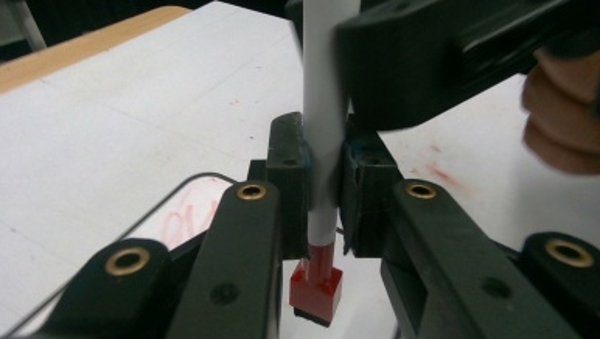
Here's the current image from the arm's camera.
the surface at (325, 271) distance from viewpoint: 109 millimeters
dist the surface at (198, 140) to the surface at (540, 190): 269 millimeters
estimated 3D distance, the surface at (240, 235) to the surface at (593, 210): 287 millimeters
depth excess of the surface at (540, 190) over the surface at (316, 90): 173 millimeters
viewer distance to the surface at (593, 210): 243 millimeters
